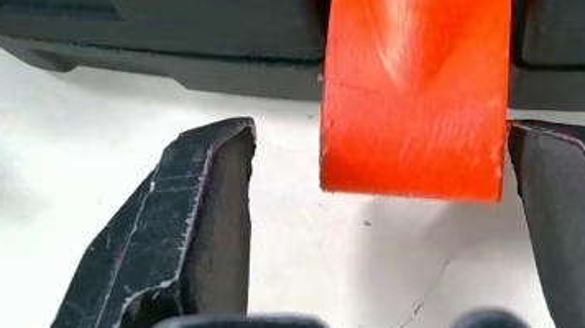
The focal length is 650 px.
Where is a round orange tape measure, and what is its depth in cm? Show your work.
Location: (416, 68)
Edge pixels: (324, 69), (508, 80)
Apparent size = sqrt((508 - 324)**2 + (80 - 69)**2) = 184 px
Actual size ~ 2.9 cm
Depth = focal length * actual size / apparent size = 650 * 2.9 / 184 = 10.2 cm
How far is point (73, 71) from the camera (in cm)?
17.3
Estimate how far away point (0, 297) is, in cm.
14.7
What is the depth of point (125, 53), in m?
0.146
